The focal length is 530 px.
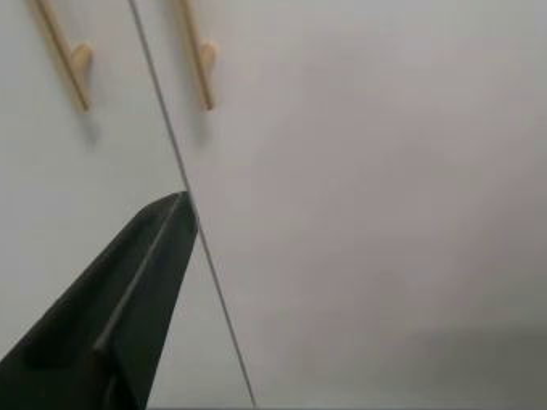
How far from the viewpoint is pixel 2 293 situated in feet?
1.763

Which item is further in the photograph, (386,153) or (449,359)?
(449,359)

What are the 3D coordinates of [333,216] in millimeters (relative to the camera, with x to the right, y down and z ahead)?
(50, 9, 424)

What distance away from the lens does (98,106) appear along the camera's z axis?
0.378m

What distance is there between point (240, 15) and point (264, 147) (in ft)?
0.316

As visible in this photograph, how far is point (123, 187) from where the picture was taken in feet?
1.403

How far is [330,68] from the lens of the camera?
1.100 ft

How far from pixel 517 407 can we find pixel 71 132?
1.952ft

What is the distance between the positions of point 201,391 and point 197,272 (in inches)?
9.21

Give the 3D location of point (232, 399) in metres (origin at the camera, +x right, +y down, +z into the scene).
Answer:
(-0.049, 0.245, 0.661)

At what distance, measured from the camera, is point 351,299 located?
49.9 centimetres

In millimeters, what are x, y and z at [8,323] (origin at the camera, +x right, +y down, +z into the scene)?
(-267, 123, 574)

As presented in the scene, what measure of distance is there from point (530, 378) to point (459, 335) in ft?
0.452

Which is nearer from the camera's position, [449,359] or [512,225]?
[512,225]

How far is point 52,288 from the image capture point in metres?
0.525

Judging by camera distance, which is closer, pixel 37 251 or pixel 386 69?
pixel 386 69

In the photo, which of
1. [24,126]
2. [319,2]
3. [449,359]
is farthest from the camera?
[449,359]

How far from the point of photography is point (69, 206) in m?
0.447

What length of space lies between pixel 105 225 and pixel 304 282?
7.00 inches

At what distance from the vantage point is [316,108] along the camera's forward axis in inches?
14.06

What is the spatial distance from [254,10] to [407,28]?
0.298ft

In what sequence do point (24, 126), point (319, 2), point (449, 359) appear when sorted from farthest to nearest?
point (449, 359)
point (24, 126)
point (319, 2)

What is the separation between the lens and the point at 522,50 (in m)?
0.309
